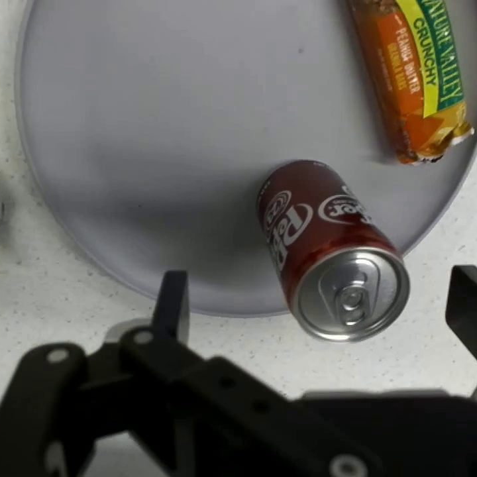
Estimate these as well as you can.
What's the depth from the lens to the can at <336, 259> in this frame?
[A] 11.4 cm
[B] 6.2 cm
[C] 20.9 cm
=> C
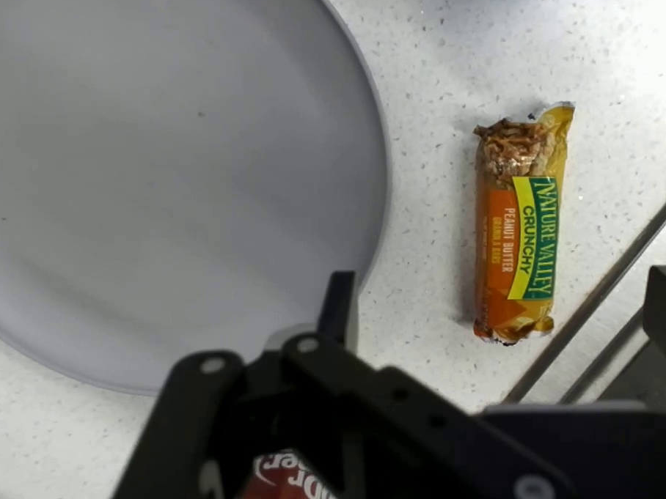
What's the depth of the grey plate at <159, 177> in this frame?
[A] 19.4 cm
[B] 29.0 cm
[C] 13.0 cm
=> B
